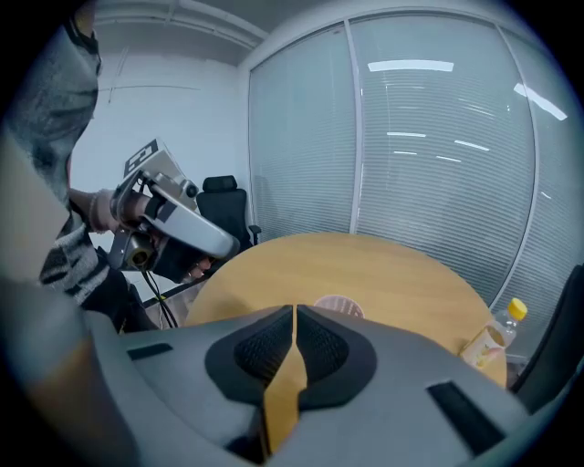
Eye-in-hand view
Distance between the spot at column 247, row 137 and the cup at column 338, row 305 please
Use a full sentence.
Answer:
The 3D distance between the spot at column 247, row 137 and the cup at column 338, row 305 comes to 159.5 cm.
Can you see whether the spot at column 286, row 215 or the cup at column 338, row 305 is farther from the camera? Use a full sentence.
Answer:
Depth comparison of the spot at column 286, row 215 and the cup at column 338, row 305: the farther is the spot at column 286, row 215.
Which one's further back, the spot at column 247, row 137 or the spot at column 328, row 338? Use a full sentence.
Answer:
Depth comparison of the spot at column 247, row 137 and the spot at column 328, row 338: the farther is the spot at column 247, row 137.
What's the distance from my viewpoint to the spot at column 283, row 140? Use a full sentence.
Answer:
Judging by eye, the spot at column 283, row 140 is 97.3 cm from the camera.
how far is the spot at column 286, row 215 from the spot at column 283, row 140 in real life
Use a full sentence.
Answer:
The segment joining the spot at column 283, row 140 and the spot at column 286, row 215 has a length of 63.1 cm.
